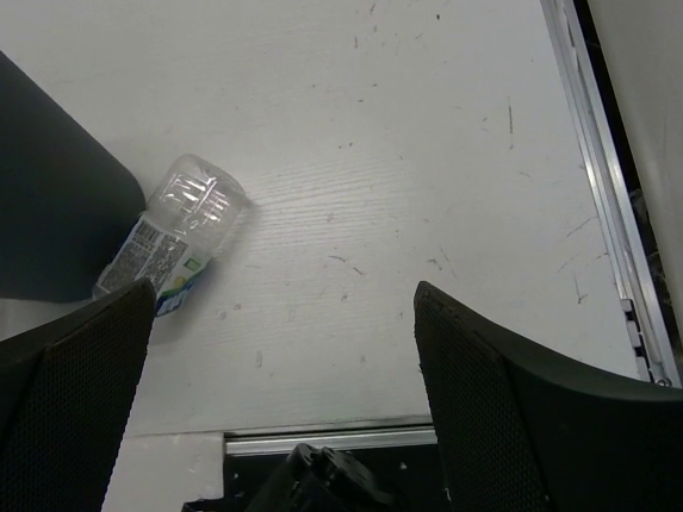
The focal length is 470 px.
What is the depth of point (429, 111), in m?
0.45
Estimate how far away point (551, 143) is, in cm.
42.3
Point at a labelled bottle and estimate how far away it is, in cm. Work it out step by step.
Pixel: (197, 203)
Edges: (138, 220), (206, 265)
Apparent size = sqrt((206 - 138)**2 + (265 - 220)**2) = 82 px
True size ~ 6.9 cm
Distance = focal length * true size / apparent size = 470 * 6.9 / 82 = 39.5 cm
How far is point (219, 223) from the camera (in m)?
0.42
